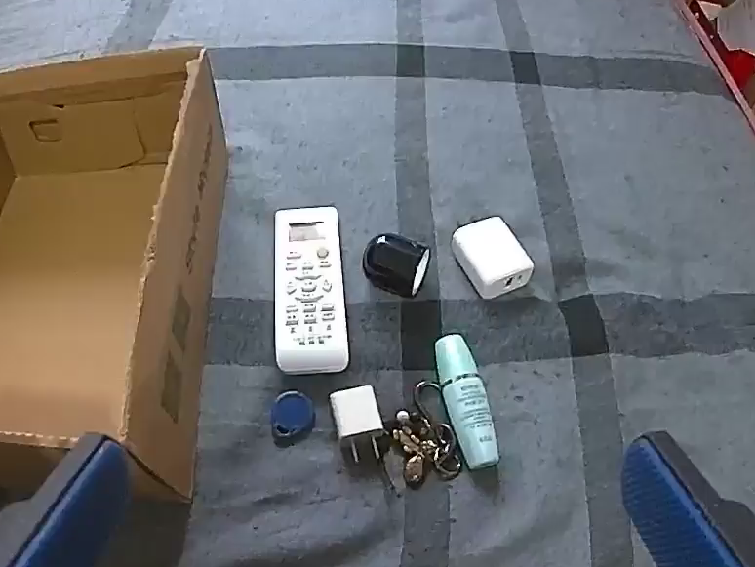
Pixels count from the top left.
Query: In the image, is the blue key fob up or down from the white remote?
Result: down
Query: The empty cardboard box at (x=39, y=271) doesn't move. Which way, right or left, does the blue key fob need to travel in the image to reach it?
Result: left
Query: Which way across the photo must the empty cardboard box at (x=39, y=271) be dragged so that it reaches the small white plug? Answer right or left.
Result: right
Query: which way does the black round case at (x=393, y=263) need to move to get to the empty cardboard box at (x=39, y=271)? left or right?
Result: left
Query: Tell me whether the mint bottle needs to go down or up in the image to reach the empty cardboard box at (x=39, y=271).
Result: up
